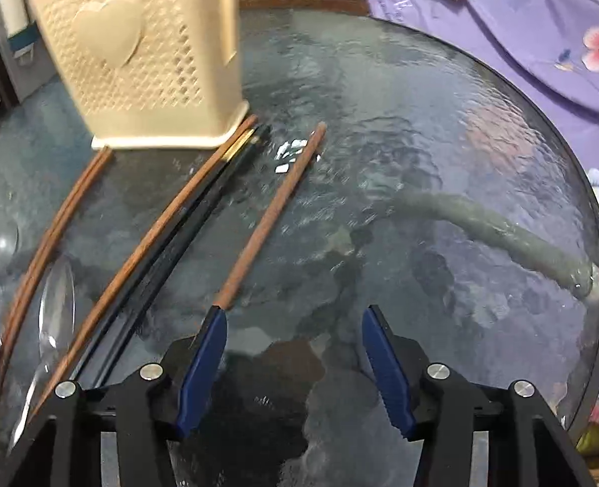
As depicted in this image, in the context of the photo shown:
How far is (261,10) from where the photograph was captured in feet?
1.562

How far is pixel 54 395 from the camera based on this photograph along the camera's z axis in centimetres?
5.4

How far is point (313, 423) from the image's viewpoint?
110 millimetres

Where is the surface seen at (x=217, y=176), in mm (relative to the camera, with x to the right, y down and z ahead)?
(-50, -41, 182)

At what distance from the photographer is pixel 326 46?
33.1 cm

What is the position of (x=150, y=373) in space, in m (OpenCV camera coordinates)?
(-0.039, 0.035, 0.070)

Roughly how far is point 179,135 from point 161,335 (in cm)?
14.3

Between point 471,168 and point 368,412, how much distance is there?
18.0 centimetres

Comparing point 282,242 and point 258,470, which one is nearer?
point 258,470

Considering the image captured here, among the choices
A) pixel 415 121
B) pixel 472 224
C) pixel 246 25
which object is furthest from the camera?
pixel 246 25

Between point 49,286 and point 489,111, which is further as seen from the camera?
point 489,111

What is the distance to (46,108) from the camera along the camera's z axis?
28.5cm

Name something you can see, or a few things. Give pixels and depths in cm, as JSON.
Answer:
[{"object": "single brown chopstick", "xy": [273, 214], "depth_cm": 17.0}]

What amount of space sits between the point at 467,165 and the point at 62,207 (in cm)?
29.1

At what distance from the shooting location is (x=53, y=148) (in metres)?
0.223

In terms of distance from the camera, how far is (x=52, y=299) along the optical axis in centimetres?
12.4

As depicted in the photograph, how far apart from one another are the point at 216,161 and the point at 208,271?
77 millimetres

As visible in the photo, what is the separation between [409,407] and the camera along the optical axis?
0.065 metres
